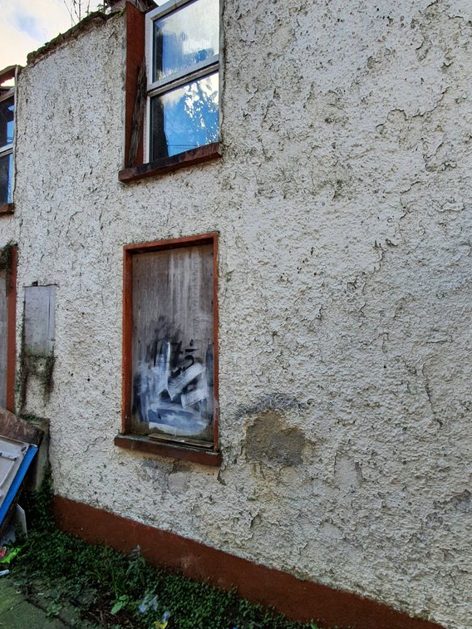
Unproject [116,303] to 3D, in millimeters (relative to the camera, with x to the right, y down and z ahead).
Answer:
(-995, -91, 3470)

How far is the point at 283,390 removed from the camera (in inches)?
99.5

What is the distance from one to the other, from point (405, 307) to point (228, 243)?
129 cm

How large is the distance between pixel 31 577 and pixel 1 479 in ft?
2.89

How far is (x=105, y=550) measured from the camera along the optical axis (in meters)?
3.36

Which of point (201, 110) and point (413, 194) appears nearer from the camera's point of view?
point (413, 194)

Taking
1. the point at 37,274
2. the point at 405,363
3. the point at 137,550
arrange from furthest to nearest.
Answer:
the point at 37,274, the point at 137,550, the point at 405,363

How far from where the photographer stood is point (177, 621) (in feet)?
8.85

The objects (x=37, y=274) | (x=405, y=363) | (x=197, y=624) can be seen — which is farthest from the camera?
(x=37, y=274)

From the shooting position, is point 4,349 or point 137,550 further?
point 4,349

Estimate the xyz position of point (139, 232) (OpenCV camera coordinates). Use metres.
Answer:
(-0.78, -0.68, 3.34)

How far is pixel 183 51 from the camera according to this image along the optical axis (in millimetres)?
3622

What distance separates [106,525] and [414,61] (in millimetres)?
4049

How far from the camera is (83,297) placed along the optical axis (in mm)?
3701

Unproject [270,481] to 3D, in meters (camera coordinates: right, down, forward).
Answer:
(0.24, 1.09, 2.55)

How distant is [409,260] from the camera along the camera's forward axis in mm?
2116

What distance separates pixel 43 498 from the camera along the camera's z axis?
3.84 meters

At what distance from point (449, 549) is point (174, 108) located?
387cm

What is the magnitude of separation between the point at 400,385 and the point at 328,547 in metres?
1.10

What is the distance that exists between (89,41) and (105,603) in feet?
15.8

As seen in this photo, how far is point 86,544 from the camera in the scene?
11.7 feet

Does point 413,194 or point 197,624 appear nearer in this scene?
point 413,194

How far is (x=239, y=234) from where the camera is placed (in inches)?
108
